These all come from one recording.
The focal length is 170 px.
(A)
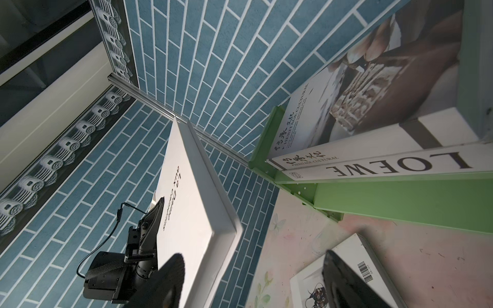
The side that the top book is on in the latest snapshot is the right.
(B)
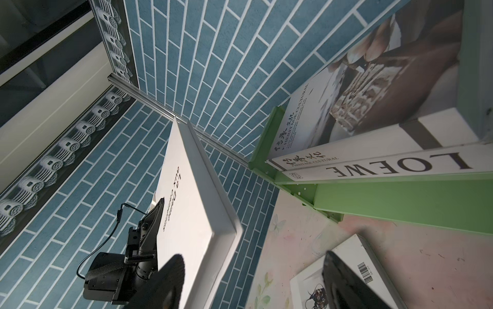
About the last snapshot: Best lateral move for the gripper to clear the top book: left.
